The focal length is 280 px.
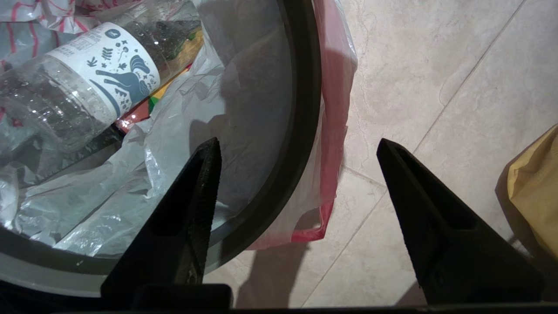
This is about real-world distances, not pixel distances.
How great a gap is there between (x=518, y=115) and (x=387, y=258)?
32.7 centimetres

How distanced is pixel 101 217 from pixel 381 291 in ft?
1.843

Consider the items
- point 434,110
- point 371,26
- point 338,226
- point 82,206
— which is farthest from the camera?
point 338,226

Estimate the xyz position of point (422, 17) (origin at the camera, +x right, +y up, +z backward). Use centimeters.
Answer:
(19.6, 19.5, -38.1)

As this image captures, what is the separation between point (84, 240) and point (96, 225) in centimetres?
1.1

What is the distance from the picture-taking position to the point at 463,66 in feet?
1.336

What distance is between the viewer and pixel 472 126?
444mm

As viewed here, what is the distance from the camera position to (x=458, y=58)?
1.321ft

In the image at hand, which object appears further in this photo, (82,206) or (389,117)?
(389,117)

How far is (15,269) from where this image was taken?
0.159 m

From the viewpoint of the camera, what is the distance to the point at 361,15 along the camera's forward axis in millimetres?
378

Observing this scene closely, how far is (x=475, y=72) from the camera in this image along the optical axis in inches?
16.15

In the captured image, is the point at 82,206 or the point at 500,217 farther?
the point at 500,217

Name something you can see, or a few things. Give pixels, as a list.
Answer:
- clear bottle (82, 83)

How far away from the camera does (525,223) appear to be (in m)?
0.518

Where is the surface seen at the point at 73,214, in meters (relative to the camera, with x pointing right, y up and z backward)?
(-0.128, -0.034, -0.174)

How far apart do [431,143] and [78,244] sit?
1.547 feet

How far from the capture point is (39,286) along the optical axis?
6.18 inches
